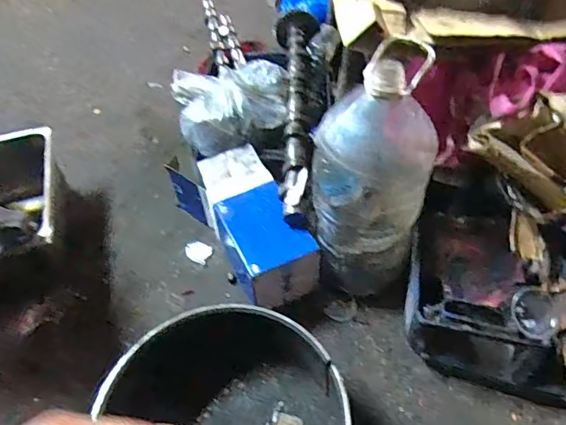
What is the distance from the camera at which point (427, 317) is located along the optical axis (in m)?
0.68

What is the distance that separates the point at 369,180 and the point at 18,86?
1176 mm

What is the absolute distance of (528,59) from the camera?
67.0 cm

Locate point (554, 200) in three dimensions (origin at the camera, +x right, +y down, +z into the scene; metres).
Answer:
(0.367, -0.016, 0.652)

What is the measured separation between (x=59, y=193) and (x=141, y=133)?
279mm

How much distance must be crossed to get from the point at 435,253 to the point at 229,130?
42.7 centimetres

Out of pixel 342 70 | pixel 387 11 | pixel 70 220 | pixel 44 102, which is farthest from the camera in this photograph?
pixel 44 102

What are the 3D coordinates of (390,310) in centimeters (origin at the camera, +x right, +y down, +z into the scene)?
(18.8, 17.2, 84.5)

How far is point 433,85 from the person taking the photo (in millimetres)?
750

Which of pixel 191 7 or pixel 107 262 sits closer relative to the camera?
pixel 107 262

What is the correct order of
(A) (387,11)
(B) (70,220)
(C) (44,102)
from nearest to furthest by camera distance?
(A) (387,11) < (B) (70,220) < (C) (44,102)

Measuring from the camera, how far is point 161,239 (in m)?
0.99

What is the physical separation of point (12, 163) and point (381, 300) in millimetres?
794

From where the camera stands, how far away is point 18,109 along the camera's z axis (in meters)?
1.33

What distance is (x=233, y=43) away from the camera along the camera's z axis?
1.15 meters

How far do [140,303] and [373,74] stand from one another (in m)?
0.58

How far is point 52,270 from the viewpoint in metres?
1.02

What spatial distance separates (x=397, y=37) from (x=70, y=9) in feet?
4.87

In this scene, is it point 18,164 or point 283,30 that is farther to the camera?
point 283,30

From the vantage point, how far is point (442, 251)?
2.530 ft

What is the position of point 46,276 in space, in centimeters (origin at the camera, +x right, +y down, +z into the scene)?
(-49.6, 13.4, 101.2)

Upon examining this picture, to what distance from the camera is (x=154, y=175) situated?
1.11m
